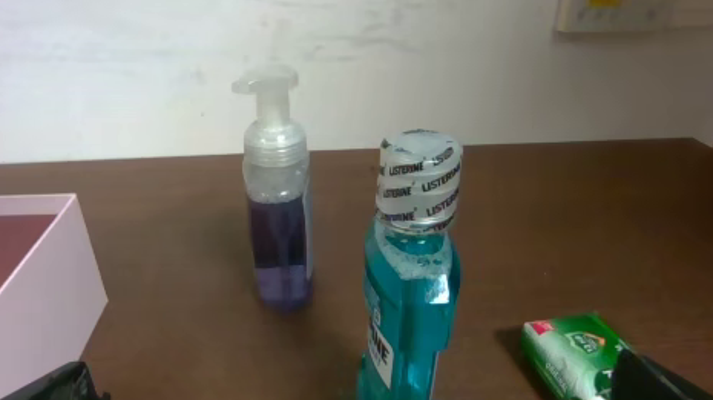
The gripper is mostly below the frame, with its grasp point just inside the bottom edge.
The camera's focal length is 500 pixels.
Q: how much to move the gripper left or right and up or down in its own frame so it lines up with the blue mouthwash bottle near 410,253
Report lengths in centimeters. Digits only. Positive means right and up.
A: (2.9, -2.4)
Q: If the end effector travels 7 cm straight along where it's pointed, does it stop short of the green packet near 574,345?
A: Yes
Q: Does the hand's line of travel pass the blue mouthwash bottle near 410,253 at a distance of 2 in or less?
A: Yes
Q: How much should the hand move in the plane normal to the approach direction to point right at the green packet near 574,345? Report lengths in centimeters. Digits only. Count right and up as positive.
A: (14.2, -12.5)
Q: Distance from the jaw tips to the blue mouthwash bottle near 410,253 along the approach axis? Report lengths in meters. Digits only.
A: 0.094
